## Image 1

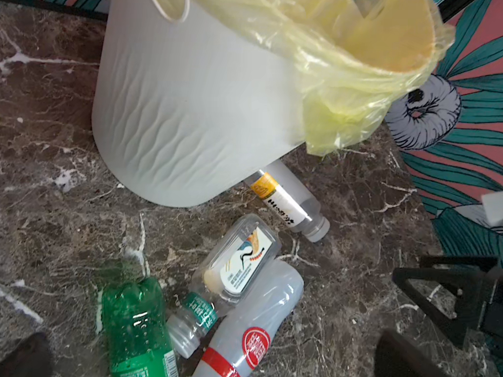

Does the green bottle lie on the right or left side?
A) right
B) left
B
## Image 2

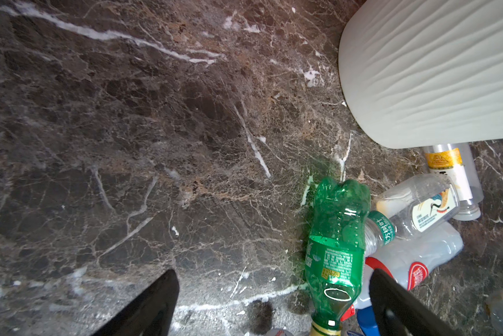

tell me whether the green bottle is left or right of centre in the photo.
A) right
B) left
A
